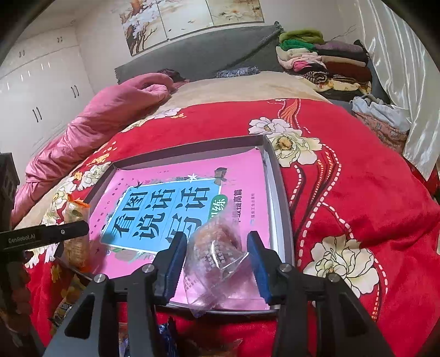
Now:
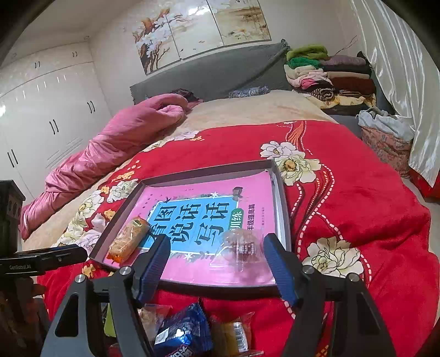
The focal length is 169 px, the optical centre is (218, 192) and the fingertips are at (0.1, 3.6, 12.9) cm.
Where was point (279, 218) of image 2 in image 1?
[274, 208]
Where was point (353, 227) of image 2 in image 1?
[367, 223]
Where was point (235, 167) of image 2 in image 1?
[220, 143]
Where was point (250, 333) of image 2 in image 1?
out of view
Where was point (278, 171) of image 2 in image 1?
[272, 149]
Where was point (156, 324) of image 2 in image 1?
[120, 345]
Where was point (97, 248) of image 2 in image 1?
[62, 246]
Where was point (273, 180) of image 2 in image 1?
[264, 160]
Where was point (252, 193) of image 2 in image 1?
[239, 175]
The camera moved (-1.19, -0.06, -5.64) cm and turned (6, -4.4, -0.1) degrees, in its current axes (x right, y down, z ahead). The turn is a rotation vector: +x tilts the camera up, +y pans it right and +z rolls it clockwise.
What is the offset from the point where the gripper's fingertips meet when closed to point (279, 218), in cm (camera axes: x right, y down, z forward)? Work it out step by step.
In image 1: (274, 208)
Lens distortion: too large to triangulate
Estimated depth ≈ 21.3 cm
Right of the camera ≈ 8.2 cm
Down from the camera ≈ 3.4 cm
Offset = (right, down, depth) − fingertips = (8.2, 3.4, 21.3) − (0.1, 3.6, 12.9) = (8.1, -0.2, 8.4) cm
If I closed now, would that point be between the fingertips? no
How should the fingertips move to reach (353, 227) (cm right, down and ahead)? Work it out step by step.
In image 1: (367, 223)
Lens distortion: too large to triangulate
Estimated depth ≈ 15.9 cm
Right of the camera ≈ 17.1 cm
Down from the camera ≈ 4.4 cm
Offset = (right, down, depth) − fingertips = (17.1, 4.4, 15.9) − (0.1, 3.6, 12.9) = (17.0, 0.8, 3.0) cm
If I closed now, would that point be between the fingertips? no
